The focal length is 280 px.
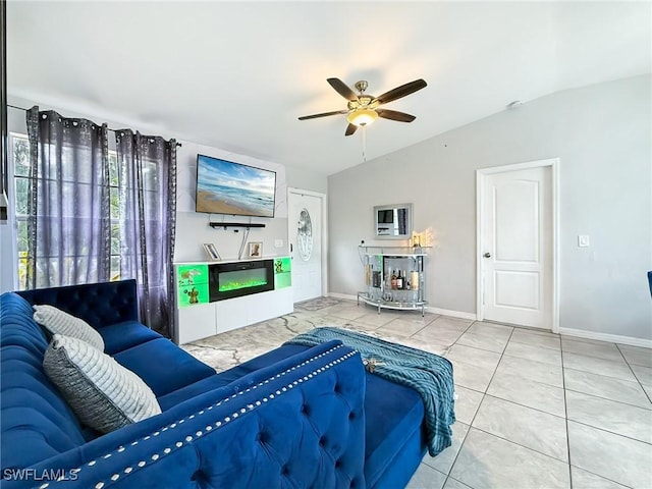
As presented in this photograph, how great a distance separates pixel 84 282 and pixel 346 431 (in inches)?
123

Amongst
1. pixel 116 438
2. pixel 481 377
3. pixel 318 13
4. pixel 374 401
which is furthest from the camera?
pixel 481 377

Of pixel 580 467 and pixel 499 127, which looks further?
pixel 499 127

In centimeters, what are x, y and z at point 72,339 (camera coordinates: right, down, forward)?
(-88, 33, 98)

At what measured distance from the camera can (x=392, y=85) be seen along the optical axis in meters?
3.03

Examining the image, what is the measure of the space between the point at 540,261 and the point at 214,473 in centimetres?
443

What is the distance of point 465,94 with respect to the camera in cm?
334

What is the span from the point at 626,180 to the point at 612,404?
2541 millimetres

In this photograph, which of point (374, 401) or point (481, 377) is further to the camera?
point (481, 377)

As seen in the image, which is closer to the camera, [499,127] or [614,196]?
[614,196]

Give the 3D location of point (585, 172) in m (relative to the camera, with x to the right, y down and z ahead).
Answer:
(3.13, -0.87, 3.39)

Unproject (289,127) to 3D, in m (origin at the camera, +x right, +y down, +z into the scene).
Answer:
(-0.48, -1.55, 3.72)

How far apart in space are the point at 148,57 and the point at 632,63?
15.4 ft

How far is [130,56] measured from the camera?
87.6 inches

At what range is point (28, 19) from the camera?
72.6 inches

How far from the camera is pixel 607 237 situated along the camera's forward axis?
3285 mm

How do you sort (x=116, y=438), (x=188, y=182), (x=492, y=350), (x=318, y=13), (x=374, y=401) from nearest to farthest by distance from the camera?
(x=116, y=438) → (x=374, y=401) → (x=318, y=13) → (x=492, y=350) → (x=188, y=182)

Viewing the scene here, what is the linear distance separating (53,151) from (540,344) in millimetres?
5407

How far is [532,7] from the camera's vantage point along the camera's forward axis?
224 centimetres

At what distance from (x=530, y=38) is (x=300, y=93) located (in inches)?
86.8

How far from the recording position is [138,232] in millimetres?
3141

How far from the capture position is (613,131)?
323 centimetres

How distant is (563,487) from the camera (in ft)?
4.66
